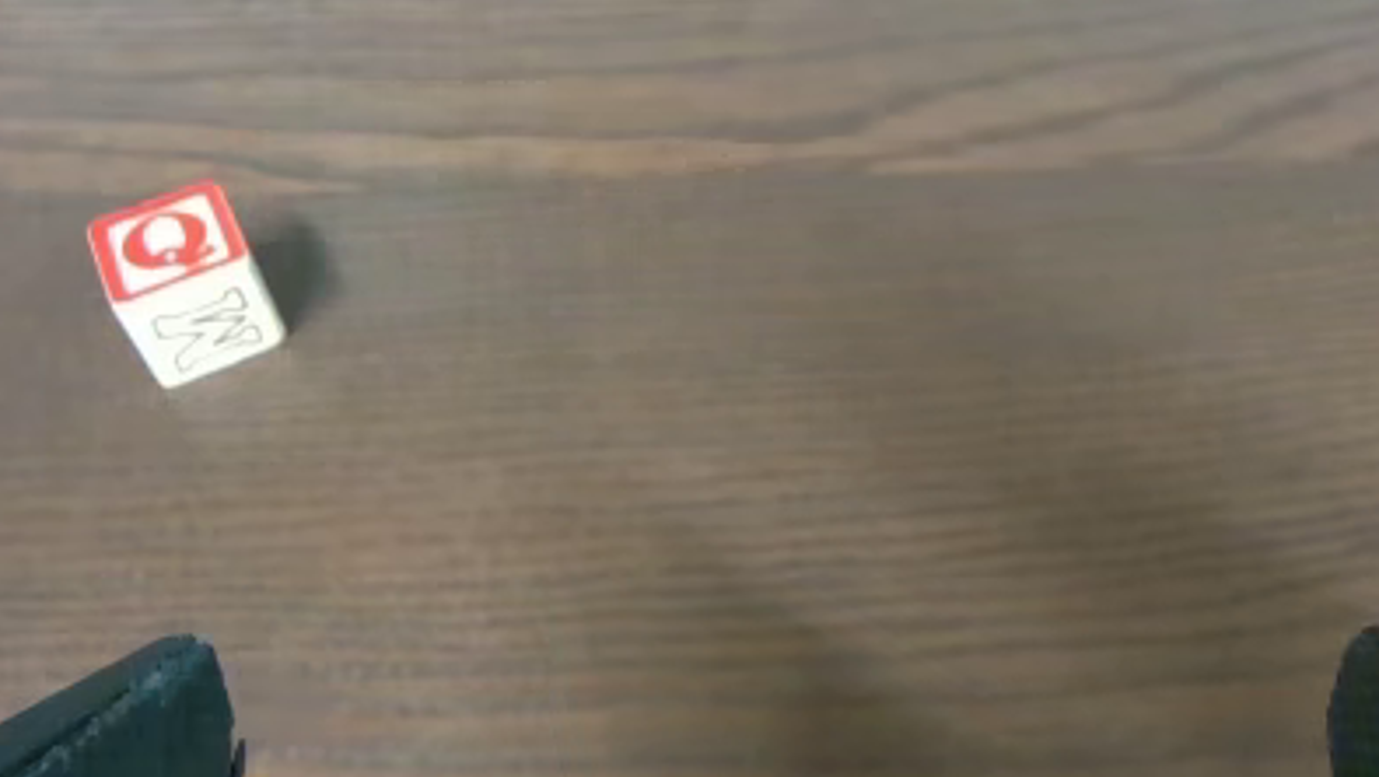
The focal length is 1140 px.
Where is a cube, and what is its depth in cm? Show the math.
Position in the image: (180, 271)
Opposite edges: (147, 204), (222, 370)
Size in the image = sqrt((222 - 147)^2 + (370 - 204)^2) = 182 px
True size ≈ 4.1 cm
Depth = focal length * true size / size in the image = 1140 * 4.1 / 182 = 25.7 cm
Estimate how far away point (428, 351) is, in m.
0.27
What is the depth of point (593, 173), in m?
0.32
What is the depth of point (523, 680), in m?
0.22
